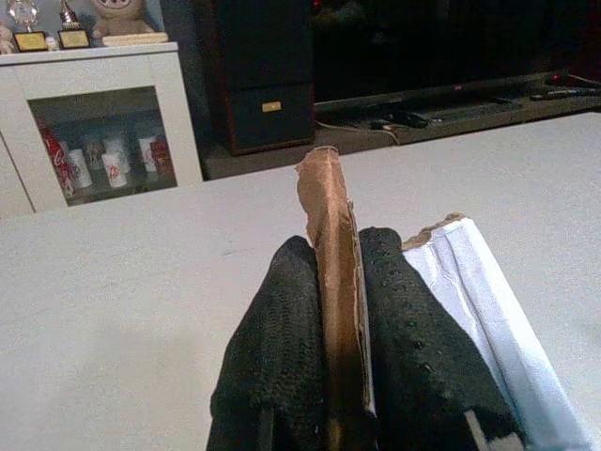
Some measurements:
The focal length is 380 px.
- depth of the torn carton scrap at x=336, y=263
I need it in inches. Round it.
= 3
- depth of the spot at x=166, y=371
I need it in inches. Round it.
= 9
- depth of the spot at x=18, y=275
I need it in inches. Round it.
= 13
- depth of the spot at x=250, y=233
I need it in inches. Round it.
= 15
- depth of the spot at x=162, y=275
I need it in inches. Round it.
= 13
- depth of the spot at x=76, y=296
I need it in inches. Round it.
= 12
